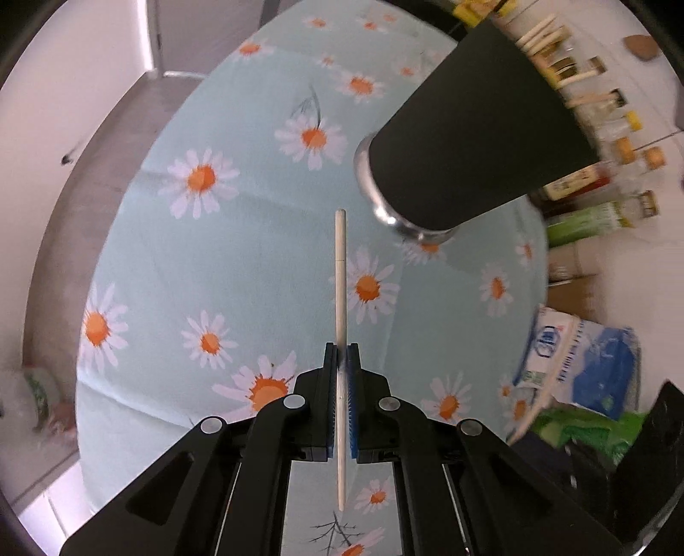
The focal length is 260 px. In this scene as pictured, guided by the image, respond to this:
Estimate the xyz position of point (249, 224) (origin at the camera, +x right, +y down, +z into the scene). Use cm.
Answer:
(-6.5, -4.2, 17.0)

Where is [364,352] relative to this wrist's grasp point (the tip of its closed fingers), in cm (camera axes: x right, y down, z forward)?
(1.5, 1.3, 5.6)

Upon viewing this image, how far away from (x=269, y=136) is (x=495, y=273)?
25.6 centimetres

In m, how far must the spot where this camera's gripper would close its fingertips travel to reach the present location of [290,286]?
0.066

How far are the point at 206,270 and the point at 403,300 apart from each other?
146mm

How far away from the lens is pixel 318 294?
181mm

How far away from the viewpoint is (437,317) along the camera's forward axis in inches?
8.43

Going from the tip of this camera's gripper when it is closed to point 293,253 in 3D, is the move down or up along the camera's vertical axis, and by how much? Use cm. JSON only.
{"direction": "up", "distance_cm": 5.7}

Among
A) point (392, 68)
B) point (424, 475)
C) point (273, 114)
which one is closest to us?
point (424, 475)

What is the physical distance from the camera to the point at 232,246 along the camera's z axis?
6.45 inches

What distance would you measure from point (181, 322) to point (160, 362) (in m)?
0.032

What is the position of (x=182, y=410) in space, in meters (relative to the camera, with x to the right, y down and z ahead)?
(-0.106, 0.082, 0.136)

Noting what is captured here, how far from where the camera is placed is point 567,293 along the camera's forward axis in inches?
9.88

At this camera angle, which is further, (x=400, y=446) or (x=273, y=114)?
(x=273, y=114)

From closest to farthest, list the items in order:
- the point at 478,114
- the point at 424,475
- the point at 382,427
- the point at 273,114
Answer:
the point at 424,475, the point at 382,427, the point at 478,114, the point at 273,114

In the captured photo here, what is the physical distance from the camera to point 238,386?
6.02 inches

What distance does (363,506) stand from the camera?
16.7 centimetres

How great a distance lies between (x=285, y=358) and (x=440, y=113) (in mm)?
178

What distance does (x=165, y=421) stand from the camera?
130 mm

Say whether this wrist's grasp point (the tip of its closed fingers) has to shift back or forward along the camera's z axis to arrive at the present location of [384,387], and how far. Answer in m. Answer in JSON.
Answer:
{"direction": "back", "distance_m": 0.043}

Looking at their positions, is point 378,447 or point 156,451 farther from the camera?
point 156,451

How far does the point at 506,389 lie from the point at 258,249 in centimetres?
28.6

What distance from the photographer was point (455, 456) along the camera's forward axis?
59mm

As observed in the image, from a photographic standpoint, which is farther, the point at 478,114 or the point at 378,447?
the point at 478,114

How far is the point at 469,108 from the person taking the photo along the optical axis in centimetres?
10.2

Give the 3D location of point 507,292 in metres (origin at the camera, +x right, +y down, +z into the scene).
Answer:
(0.182, 0.007, 0.255)

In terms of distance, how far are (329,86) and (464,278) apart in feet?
0.769
